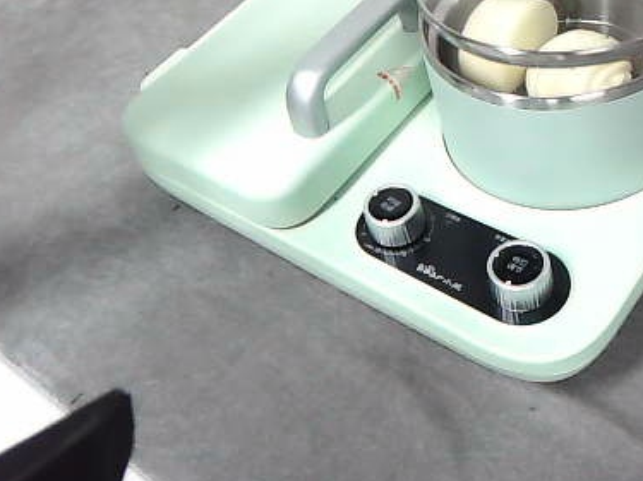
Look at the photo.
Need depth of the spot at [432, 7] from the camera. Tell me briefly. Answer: Along the camera's viewing axis, the spot at [432, 7] is 42.7 cm out.
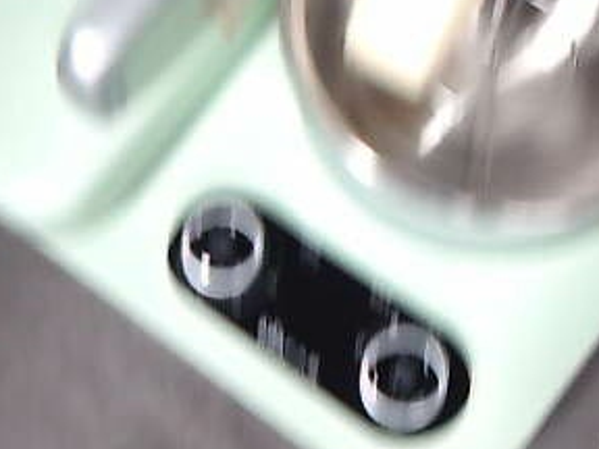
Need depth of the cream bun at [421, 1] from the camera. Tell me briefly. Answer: Along the camera's viewing axis, the cream bun at [421, 1] is 31.9 cm out.
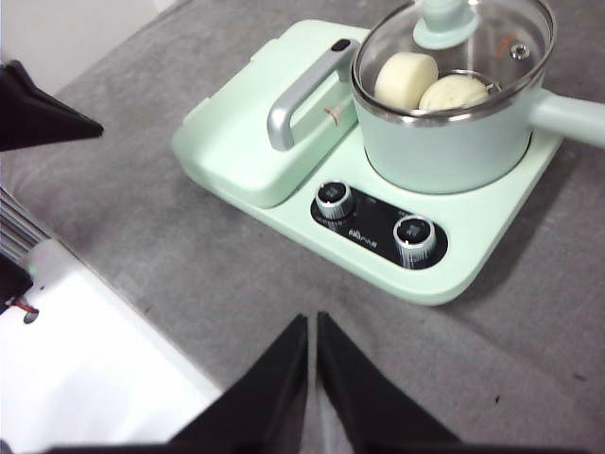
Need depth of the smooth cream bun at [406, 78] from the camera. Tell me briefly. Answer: Along the camera's viewing axis, the smooth cream bun at [406, 78] is 37.5 cm out.
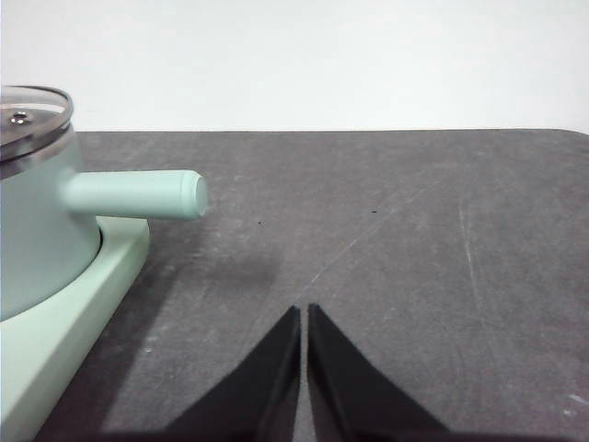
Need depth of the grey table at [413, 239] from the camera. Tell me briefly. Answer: Along the camera's viewing axis, the grey table at [413, 239] is 41.6 cm out.
